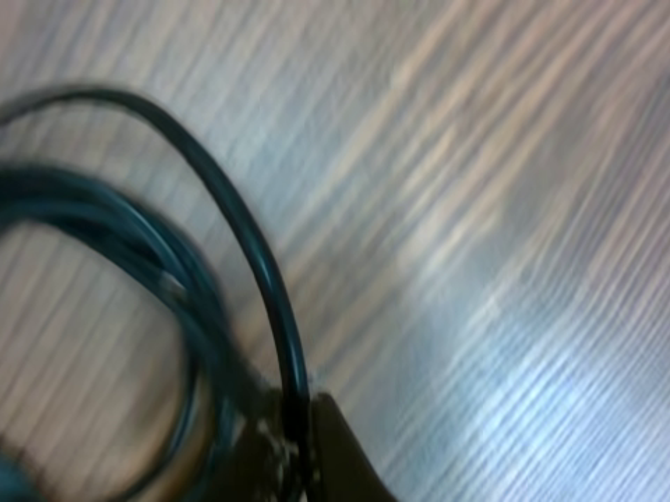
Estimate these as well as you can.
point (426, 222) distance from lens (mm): 152
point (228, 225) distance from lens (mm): 147
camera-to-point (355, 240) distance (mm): 150
